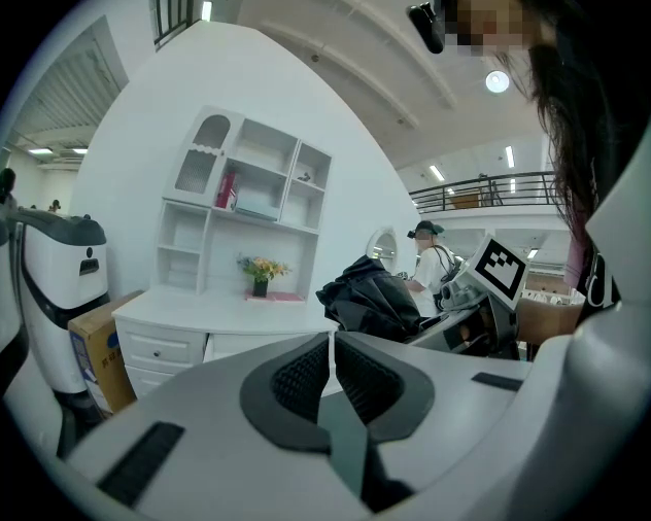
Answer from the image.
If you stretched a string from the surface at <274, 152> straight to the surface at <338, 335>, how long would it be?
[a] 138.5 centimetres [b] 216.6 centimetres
[a] 138.5 centimetres
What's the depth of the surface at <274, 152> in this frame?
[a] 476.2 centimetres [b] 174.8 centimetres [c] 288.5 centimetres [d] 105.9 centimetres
[d] 105.9 centimetres
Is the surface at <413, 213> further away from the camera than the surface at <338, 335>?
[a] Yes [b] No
[a] Yes
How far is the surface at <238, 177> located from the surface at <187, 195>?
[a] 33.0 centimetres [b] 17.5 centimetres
[a] 33.0 centimetres
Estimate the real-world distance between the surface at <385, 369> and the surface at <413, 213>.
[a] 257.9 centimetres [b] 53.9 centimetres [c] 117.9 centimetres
[a] 257.9 centimetres
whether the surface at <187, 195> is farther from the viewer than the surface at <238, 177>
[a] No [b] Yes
[a] No
